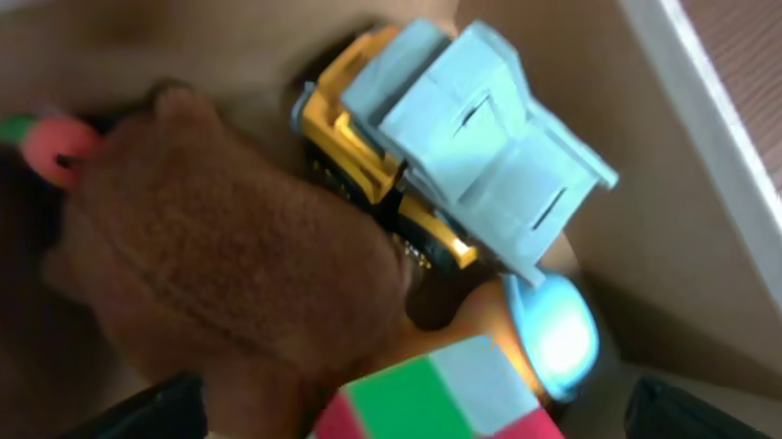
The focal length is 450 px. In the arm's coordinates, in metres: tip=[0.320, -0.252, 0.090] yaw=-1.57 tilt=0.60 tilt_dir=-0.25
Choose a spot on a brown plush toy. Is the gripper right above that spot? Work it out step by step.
Brown plush toy: pixel (231, 269)
Going straight down, the gripper lands at: (406, 397)
Offset right in the picture ≈ -0.041 m
Offset up in the picture ≈ 0.027 m
Picture right, in the arm's axes = (cos(yaw), sin(yaw)) = (cos(-1.57), sin(-1.57)) = (0.001, -1.000)
Picture up, in the arm's axes = (-sin(yaw), cos(yaw)) = (1.000, 0.001)
Move = offset right × picture right + offset up × picture up = -0.041 × (0.001, -1.000) + 0.027 × (1.000, 0.001) = (0.027, 0.041) m
Target = tip + move = (0.320, -0.252) + (0.027, 0.041) = (0.347, -0.211) m
Length of the move = √(0.027² + 0.041²) = 0.049 m
Lined up (within 0.02 m)? 0.049 ≥ 0.02, so no
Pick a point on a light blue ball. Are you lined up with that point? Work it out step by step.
Light blue ball: pixel (557, 329)
Going straight down, the gripper lands at: (406, 397)
Offset right in the picture ≈ 0.060 m
Offset up in the picture ≈ 0.011 m
Picture right, in the arm's axes = (cos(yaw), sin(yaw)) = (cos(-1.57), sin(-1.57)) = (0.001, -1.000)
Picture up, in the arm's axes = (-sin(yaw), cos(yaw)) = (1.000, 0.001)
Move = offset right × picture right + offset up × picture up = 0.060 × (0.001, -1.000) + 0.011 × (1.000, 0.001) = (0.011, -0.060) m
Target = tip + move = (0.320, -0.252) + (0.011, -0.060) = (0.331, -0.312) m
Length of the move = √(0.011² + (-0.060)²) = 0.061 m
Lined up (within 0.02 m)? 0.061 ≥ 0.02, so no
